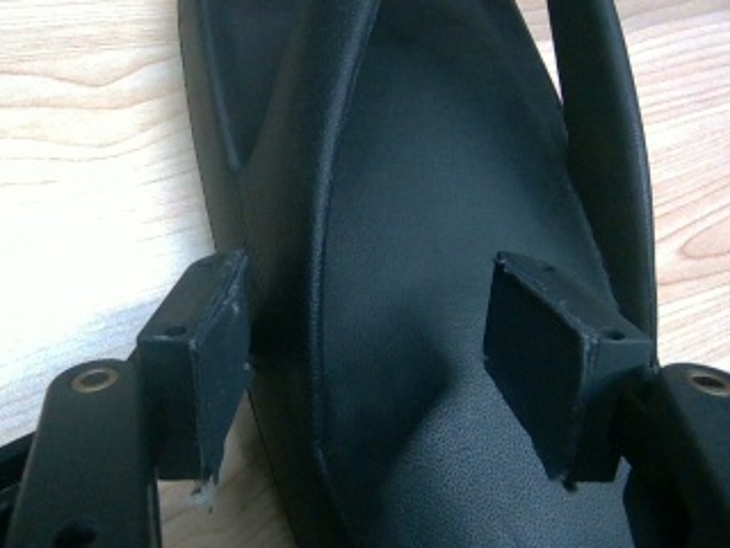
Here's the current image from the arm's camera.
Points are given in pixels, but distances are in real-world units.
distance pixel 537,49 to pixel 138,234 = 6.6 inches.
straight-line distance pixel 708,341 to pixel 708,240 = 1.7 inches.
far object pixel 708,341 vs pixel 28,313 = Pixel 708,341.
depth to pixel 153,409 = 2.8 inches.
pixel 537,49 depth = 7.9 inches.
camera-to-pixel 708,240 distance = 7.6 inches.
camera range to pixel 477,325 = 5.4 inches.
